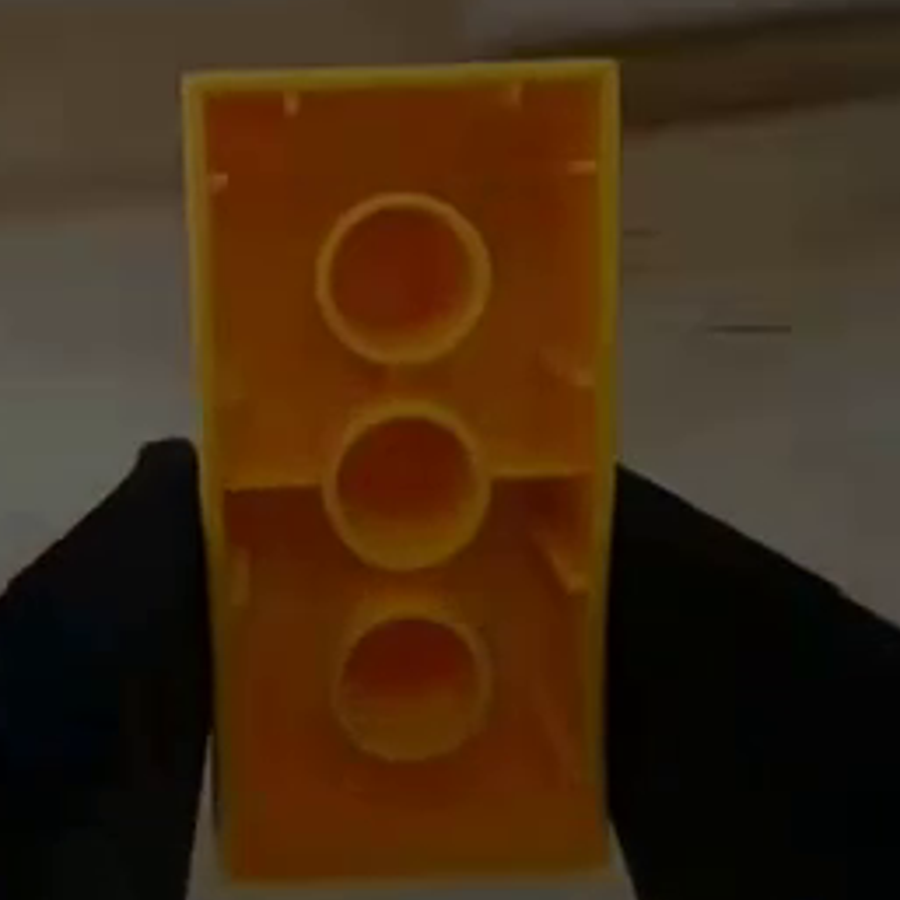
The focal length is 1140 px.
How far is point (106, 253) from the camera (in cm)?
16.2
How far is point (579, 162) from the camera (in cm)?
8.5
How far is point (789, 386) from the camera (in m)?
0.15
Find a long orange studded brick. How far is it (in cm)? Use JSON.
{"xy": [400, 372], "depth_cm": 8.6}
